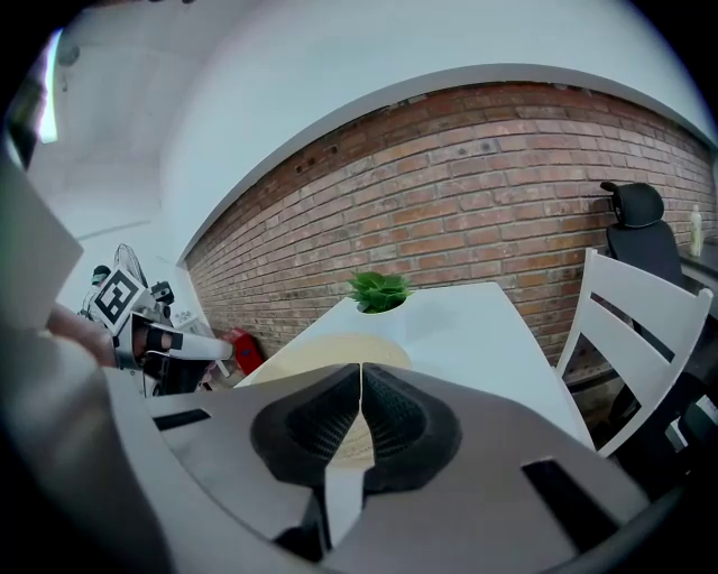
- the spot at [204, 231] depth estimate: 111cm
- nearer of the spot at [411, 210] and the spot at [241, 327]: The spot at [411, 210]
- viewer distance to the spot at [297, 247]: 81cm
- deeper object, the spot at [248, 219] vs the spot at [362, 205]: The spot at [248, 219]
- the spot at [261, 287] range from camera: 105cm
- the spot at [204, 231] / the spot at [411, 210] distance: 160cm
- the spot at [241, 327] to the spot at [297, 247] dist: 118cm
